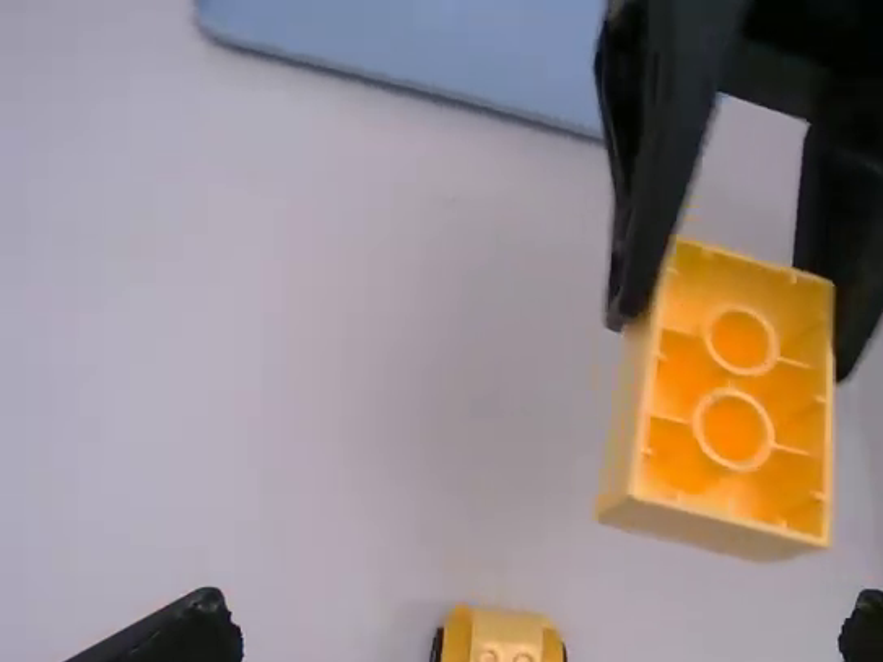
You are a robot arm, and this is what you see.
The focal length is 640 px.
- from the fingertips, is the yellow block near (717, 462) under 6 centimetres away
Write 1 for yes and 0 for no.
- 1
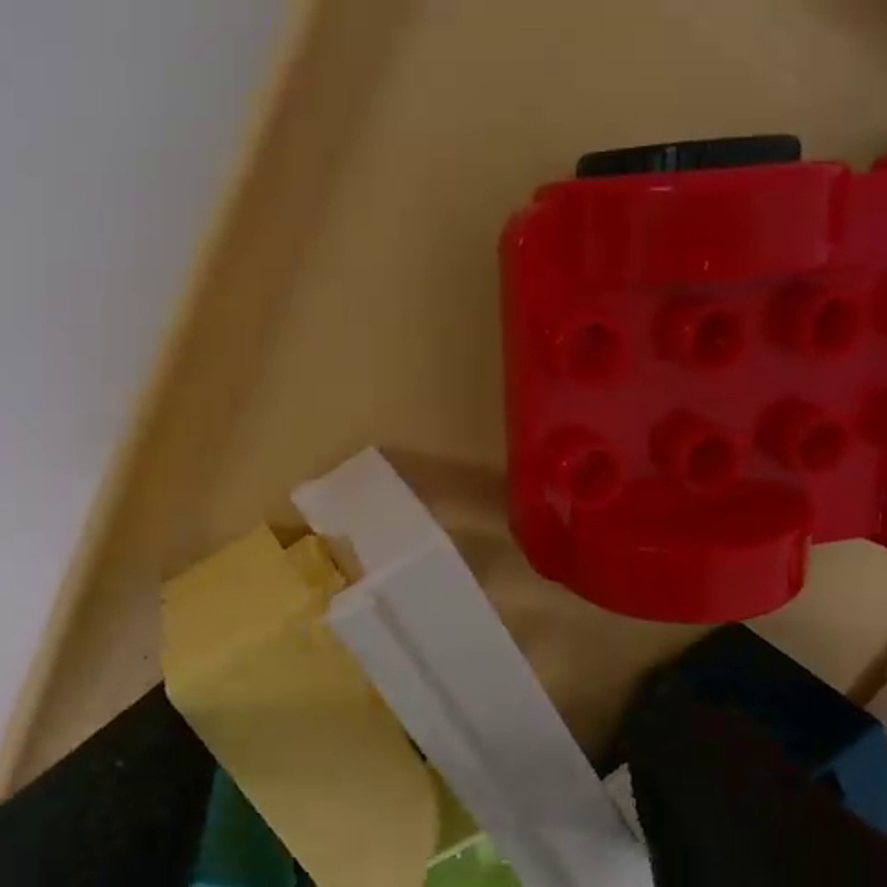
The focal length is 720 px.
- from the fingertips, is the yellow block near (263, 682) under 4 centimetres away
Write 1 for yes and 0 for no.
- 1
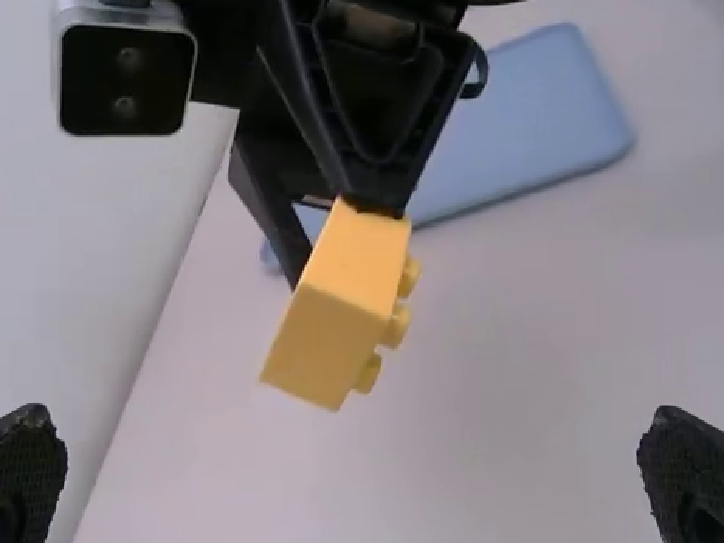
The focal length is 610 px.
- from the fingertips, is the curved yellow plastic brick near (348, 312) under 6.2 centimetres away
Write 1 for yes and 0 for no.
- 1
